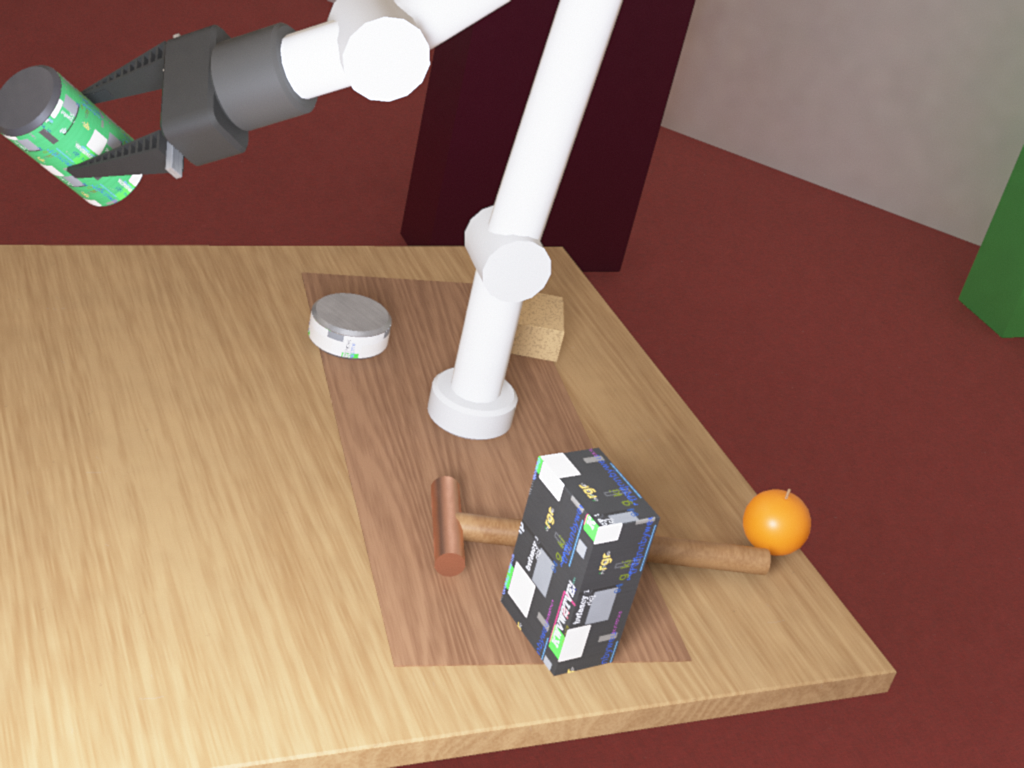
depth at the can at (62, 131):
1.17 metres
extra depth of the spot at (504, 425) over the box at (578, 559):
0.32 metres
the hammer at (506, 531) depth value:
1.31 metres
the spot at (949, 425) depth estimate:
3.13 metres
